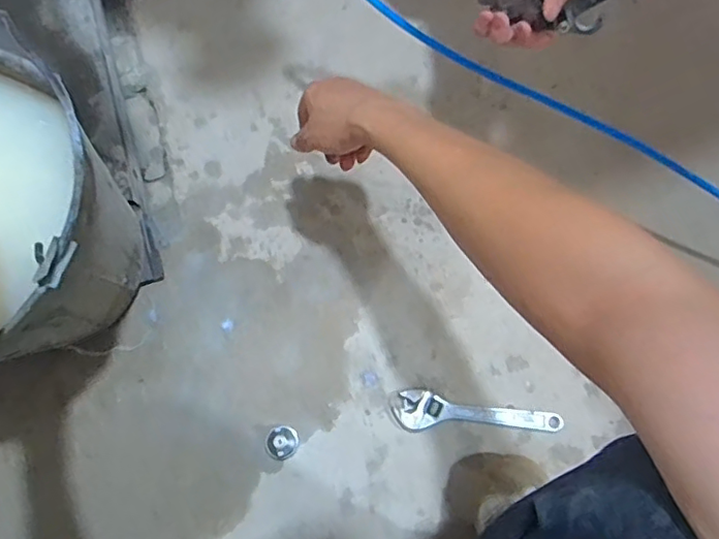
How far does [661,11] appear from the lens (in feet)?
3.05

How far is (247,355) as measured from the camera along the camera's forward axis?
729 millimetres

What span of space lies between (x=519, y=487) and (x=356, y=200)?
1.282ft

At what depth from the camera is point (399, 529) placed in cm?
68.0

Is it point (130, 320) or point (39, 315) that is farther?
point (130, 320)

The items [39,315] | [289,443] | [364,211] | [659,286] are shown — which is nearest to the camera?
[659,286]

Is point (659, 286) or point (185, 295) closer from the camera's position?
point (659, 286)

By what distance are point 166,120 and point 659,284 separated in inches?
26.92

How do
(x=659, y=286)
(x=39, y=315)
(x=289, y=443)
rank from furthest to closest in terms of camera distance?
(x=289, y=443)
(x=39, y=315)
(x=659, y=286)

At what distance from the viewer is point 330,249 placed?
75.8cm

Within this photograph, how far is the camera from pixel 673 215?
768mm

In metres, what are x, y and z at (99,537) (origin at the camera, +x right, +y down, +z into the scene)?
(-0.296, 0.305, 0.679)

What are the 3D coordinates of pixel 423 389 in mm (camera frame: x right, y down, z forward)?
(76, 143, 710)

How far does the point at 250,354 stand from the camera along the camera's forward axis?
730mm

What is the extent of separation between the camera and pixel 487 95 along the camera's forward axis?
79.4cm

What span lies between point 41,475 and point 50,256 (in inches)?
14.51

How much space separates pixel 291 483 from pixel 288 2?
64.6 centimetres

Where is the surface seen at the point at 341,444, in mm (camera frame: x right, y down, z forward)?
(-21, 207, 704)

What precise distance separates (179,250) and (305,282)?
0.17m

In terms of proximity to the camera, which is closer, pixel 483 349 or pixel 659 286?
pixel 659 286

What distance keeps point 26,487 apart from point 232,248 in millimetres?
369

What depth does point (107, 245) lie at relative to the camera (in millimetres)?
608

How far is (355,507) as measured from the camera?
69.1 centimetres
